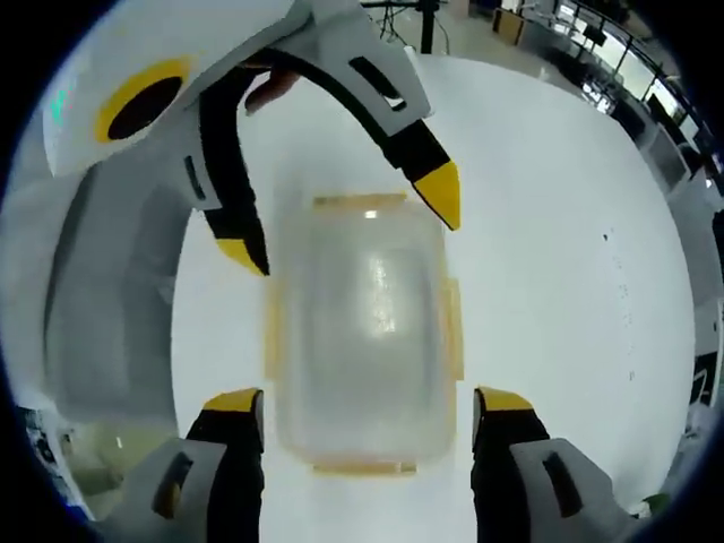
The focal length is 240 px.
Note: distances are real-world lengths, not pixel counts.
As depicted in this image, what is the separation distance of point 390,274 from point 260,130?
0.300 m

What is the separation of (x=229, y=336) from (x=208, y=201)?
6.20 inches

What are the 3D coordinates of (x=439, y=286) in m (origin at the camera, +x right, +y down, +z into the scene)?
(0.067, 0.009, 0.209)

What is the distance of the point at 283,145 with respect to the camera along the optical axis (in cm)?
27.6

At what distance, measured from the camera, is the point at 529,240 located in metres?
0.216

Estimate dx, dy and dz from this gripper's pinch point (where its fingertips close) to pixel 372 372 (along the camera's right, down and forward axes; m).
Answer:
(-0.005, 0.025, 0.064)

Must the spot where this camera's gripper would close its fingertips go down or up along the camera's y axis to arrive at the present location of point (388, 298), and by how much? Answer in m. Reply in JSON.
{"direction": "up", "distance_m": 0.037}

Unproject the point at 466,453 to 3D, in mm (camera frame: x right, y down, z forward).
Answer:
(93, 162, 162)

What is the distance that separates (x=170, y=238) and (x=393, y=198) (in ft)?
1.368

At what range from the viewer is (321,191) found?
0.246 metres

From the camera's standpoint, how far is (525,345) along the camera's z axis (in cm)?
18.6

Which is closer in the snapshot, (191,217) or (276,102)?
(191,217)

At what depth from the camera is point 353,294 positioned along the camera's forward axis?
212 mm

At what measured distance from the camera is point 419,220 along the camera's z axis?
9.01 inches

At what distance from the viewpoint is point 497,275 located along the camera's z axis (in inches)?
8.18

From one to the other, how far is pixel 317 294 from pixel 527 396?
228 mm

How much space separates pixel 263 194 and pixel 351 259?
0.139 m

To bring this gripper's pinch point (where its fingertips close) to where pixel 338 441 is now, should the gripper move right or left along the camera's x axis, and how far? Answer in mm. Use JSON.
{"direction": "left", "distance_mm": 35}

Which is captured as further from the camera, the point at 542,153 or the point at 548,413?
the point at 542,153

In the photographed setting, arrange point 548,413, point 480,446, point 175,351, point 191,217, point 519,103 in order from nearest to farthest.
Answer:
1. point 480,446
2. point 548,413
3. point 175,351
4. point 191,217
5. point 519,103

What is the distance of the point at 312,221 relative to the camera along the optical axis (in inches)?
9.28

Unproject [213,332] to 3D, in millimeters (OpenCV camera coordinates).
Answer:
(-158, 57, 209)

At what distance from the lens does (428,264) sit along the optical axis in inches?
8.49

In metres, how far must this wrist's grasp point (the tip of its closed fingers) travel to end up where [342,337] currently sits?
0.080

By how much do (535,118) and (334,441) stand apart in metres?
0.568

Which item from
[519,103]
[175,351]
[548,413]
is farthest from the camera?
[519,103]
